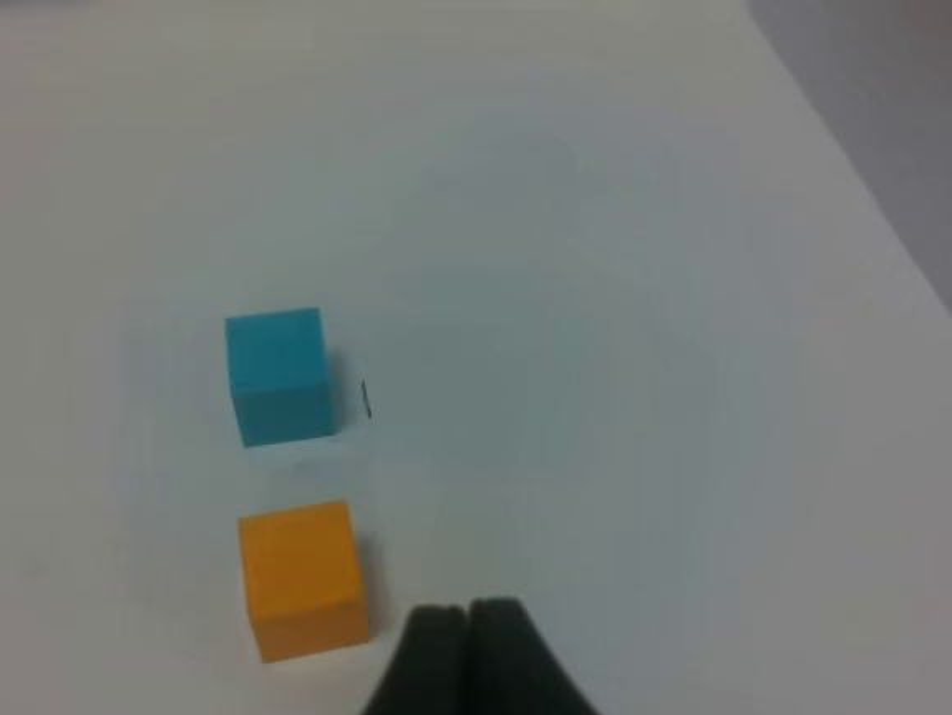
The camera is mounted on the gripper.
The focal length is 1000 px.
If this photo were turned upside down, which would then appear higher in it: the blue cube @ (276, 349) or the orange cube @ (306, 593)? the orange cube
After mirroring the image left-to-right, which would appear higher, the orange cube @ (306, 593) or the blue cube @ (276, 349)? the blue cube
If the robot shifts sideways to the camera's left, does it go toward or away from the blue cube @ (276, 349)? toward
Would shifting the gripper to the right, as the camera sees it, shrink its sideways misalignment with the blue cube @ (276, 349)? no
